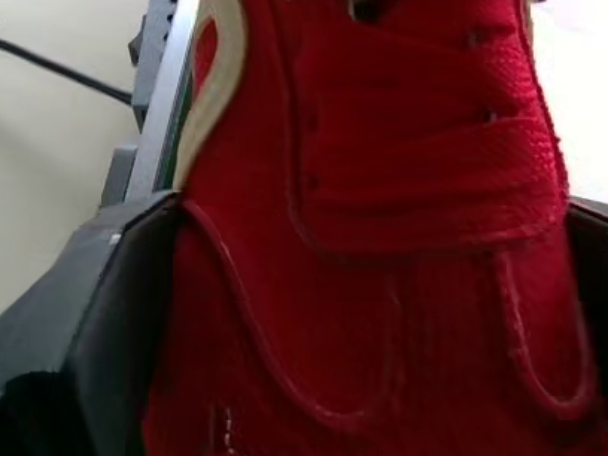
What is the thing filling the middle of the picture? A red shoe
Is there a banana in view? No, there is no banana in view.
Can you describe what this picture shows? A close-up of a red shoe with stitched seams and a beige-edged opening, with dark gripper parts on both sides and a pale background behind it.
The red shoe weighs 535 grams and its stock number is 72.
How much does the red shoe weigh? The red shoe weighs 535 grams.
Checking: how far is pixel x=154, y=254 from the sneaker located at x=376, y=228? About 1.3 inches
What is the distance between pixel x=388, y=0 and pixel x=391, y=146, measured point to point? About 0.8 inches
